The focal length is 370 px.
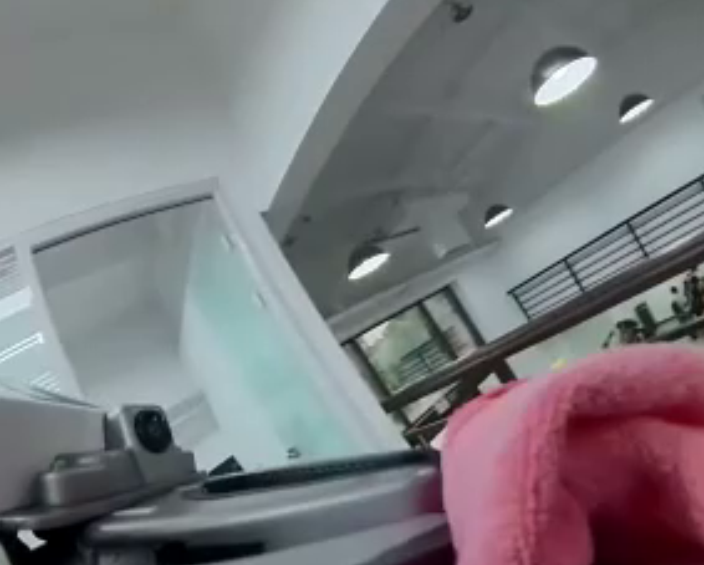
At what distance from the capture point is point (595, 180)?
19.680ft

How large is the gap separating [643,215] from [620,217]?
1.441 feet

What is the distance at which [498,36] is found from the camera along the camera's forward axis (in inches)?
158.90

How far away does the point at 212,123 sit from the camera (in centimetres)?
247.8

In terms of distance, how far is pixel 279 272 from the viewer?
2.23 metres

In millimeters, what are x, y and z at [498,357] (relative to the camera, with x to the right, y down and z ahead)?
(579, 301, 1423)

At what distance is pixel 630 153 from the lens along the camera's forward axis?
5.40 m

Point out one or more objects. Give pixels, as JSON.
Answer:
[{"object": "cloth", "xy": [657, 469]}]

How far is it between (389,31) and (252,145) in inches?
46.79

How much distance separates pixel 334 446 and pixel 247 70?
2.30 metres

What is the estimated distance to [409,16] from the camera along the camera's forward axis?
1431mm

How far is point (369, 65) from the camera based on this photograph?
1.64 meters

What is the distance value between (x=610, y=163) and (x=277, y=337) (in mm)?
6630

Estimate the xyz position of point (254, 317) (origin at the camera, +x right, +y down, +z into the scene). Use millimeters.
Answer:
(-566, 194, 2313)

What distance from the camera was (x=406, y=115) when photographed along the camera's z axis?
484.5 centimetres
